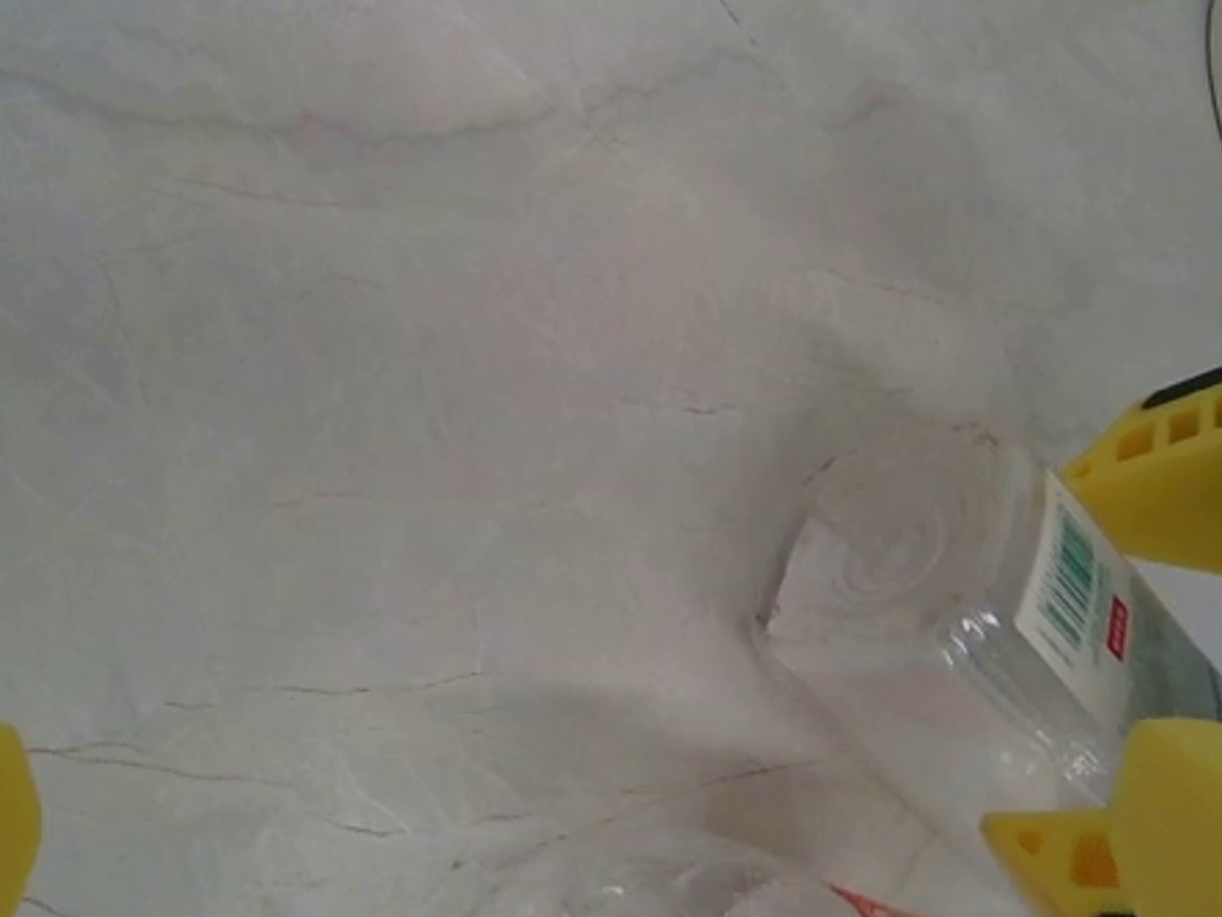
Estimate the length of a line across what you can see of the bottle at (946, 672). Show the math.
Real span: about 6.5 cm
Opposite edges: (858, 747), (1106, 539)
Apparent span = sqrt((1106 - 858)^2 + (747 - 539)^2) = 324 px
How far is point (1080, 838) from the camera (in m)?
0.191
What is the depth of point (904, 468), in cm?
23.3
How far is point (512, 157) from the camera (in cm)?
23.6
